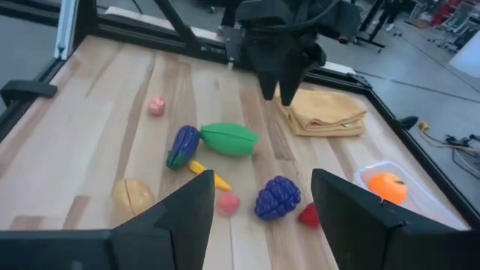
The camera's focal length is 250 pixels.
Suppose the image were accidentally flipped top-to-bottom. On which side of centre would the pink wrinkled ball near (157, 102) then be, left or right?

Left

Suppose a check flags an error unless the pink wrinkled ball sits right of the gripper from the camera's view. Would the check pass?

No

